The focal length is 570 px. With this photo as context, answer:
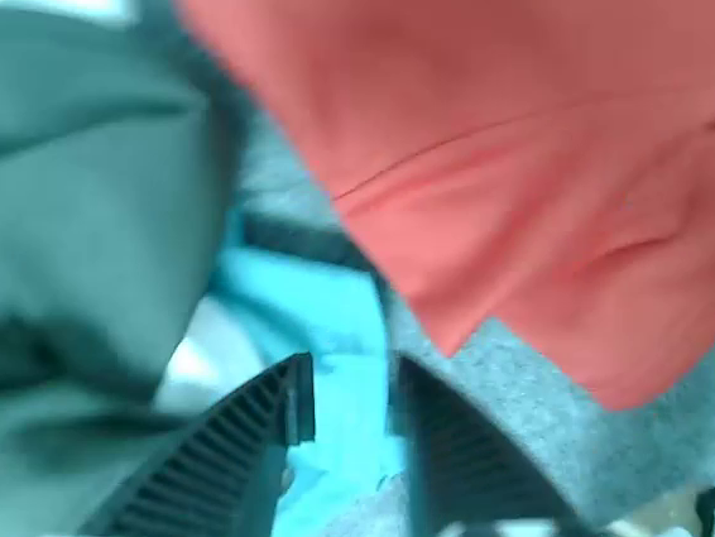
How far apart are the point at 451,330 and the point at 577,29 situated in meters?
0.11

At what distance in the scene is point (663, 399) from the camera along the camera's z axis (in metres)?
0.23

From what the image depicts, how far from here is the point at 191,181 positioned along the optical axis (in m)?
0.17

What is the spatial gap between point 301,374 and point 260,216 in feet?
0.38

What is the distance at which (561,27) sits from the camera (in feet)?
0.65

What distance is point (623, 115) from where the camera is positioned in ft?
0.66

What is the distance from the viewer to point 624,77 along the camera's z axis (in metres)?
0.20

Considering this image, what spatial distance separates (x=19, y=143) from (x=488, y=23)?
0.16 metres

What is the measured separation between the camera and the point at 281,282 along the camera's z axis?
208 mm

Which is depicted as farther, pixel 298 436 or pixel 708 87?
pixel 708 87

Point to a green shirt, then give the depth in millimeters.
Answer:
(61,183), 158 millimeters

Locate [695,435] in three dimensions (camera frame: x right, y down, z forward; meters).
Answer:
(0.134, 0.066, 0.229)

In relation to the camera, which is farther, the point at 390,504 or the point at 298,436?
the point at 390,504

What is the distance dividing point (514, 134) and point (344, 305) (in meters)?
0.09

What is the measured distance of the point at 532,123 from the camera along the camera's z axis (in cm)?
20.4

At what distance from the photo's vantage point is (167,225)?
0.545ft

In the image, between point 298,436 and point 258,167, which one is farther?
point 258,167

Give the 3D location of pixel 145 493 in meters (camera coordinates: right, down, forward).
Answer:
(-0.032, 0.034, 0.085)

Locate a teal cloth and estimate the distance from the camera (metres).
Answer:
[313, 324], 0.205 metres
